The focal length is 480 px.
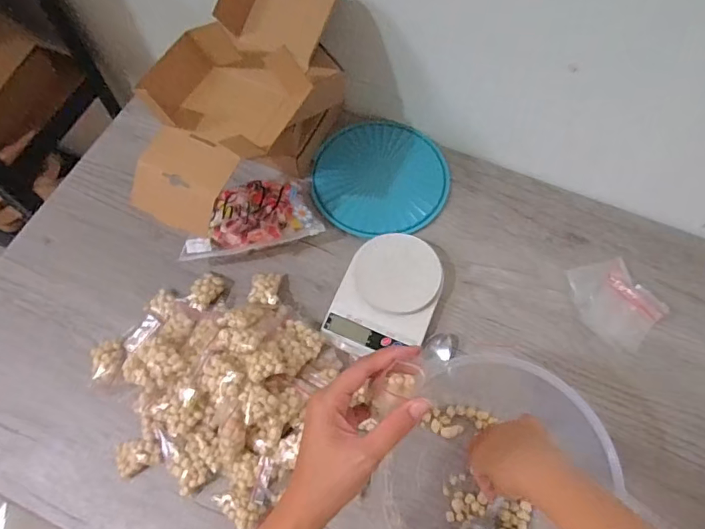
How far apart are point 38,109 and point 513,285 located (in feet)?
2.969

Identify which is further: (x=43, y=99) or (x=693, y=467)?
(x=43, y=99)

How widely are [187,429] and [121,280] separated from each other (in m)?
0.249

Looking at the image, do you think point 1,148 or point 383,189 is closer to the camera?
point 383,189

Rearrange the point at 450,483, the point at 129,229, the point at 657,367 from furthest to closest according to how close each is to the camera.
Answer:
1. the point at 129,229
2. the point at 657,367
3. the point at 450,483

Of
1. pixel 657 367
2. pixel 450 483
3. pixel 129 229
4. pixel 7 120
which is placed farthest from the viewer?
pixel 7 120

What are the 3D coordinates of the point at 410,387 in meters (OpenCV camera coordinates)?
(0.046, 0.095, 0.373)

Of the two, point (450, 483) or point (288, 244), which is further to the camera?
point (288, 244)

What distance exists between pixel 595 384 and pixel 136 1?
2.926 feet

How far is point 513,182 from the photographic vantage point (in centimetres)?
74.7

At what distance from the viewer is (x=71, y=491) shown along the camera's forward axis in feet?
1.912

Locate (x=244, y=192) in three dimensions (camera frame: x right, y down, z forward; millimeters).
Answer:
(-151, -102, 686)

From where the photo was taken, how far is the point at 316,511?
33.4 centimetres

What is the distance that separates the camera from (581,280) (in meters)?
0.661

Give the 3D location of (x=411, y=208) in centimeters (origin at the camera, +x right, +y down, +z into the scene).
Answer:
(8.8, -8.4, 71.3)

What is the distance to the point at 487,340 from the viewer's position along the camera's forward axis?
647 mm

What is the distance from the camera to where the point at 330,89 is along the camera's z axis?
0.625 m

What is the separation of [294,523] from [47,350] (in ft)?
1.632

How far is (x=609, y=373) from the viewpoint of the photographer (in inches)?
24.97

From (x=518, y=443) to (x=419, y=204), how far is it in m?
0.380

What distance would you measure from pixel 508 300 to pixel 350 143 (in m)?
0.338

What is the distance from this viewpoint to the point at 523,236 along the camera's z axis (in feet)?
2.322

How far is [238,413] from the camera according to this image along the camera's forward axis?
0.542m
